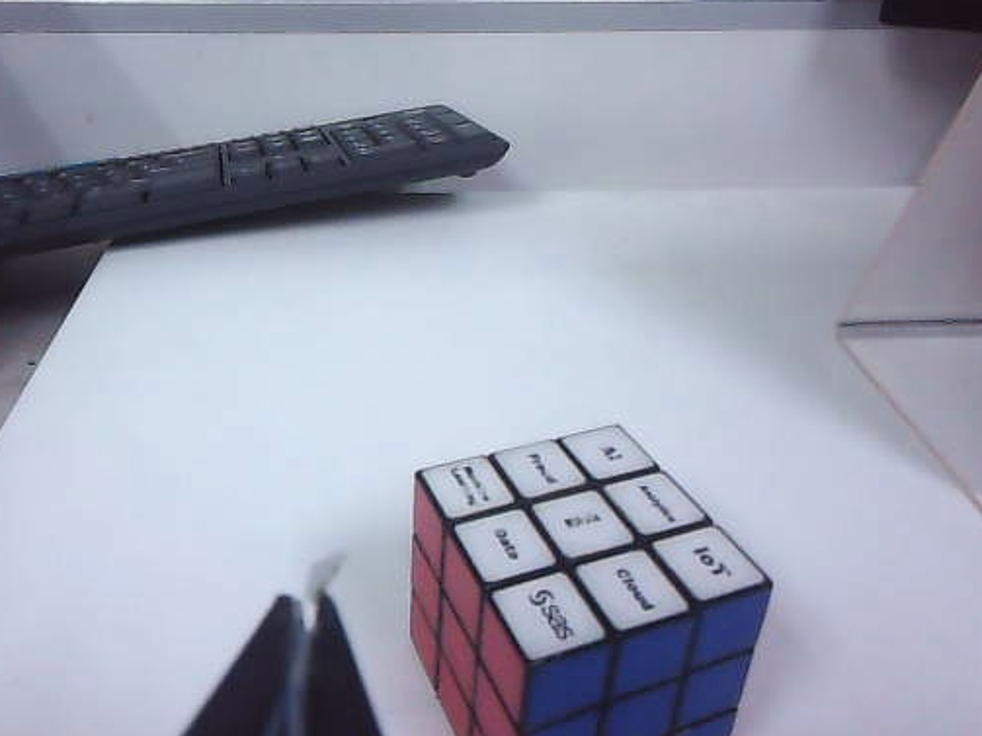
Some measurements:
> Is the black keyboard at column 127, row 182 on the gripper's right or left side?
left
> Let me know the depth of the black keyboard at column 127, row 182. I need it in mm. Number only.
476
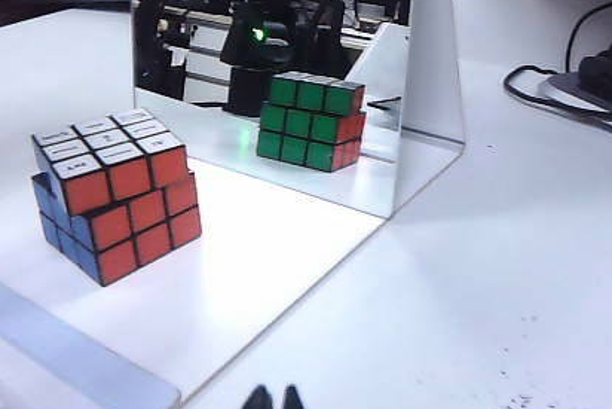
> Is the cube at column 116, row 194 on the gripper's right or left side?
left
> Let me know the depth of the cube at column 116, row 194. I need it in mm. Number only.
301
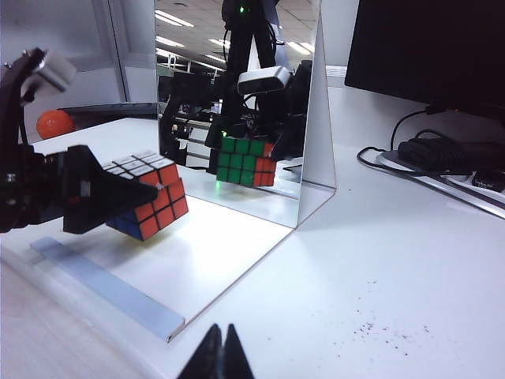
> Is the cube at column 152, row 200 on the gripper's right or left side?
left
> Let me know the depth of the cube at column 152, row 200. I need it in mm. Number only.
294
